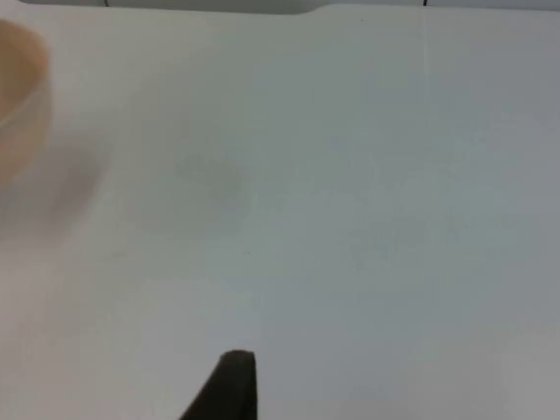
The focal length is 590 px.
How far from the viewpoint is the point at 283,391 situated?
15.92 inches

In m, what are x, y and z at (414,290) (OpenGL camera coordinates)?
(0.103, -0.063, -0.457)

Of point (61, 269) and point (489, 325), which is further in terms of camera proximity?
point (61, 269)

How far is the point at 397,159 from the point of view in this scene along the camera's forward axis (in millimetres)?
556

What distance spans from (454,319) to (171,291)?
21.5cm

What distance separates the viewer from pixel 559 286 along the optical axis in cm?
45.8

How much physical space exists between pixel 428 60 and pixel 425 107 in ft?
0.267

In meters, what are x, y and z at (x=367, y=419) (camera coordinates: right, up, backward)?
(0.058, -0.139, -0.390)

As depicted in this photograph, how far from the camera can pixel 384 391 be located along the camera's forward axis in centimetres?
40.3

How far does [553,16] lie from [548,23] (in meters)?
0.020

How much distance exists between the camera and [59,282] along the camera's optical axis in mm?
469

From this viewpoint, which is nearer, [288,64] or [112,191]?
[112,191]

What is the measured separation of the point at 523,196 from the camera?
1.709 ft

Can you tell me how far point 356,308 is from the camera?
17.62 inches

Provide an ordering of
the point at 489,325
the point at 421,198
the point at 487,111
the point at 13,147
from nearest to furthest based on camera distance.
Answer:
the point at 13,147 → the point at 489,325 → the point at 421,198 → the point at 487,111

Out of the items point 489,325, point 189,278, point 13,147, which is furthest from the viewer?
point 189,278

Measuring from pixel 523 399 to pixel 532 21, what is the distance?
0.482m

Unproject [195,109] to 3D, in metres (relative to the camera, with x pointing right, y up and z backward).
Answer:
(-0.086, 0.102, -0.610)

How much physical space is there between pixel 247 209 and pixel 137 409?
193 mm

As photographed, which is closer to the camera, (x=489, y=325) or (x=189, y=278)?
(x=489, y=325)

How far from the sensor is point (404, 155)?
559 mm

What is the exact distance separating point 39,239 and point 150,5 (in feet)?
1.278

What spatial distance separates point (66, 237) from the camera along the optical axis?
50.0 centimetres
